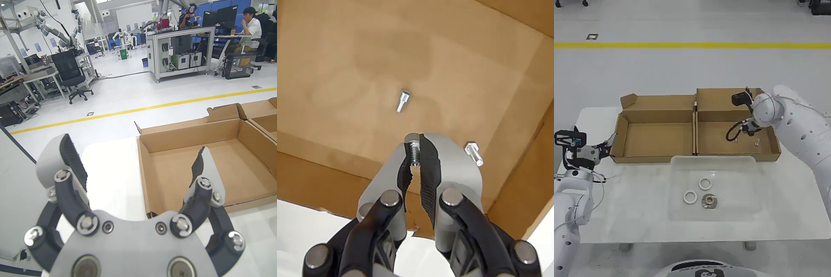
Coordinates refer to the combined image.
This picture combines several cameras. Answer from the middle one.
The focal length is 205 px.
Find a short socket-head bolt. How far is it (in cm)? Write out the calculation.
Location: (403, 100)
Opposite edges: (401, 112), (406, 90)
Size in the image = √((406 − 401)² + (112 − 90)²) = 23 px
Actual size ≈ 2.2 cm
Depth = focal length × actual size / size in the image = 205 × 2.2 / 23 = 19.6 cm
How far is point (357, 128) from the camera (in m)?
0.21
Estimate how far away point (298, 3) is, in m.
0.17
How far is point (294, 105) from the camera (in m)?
0.20
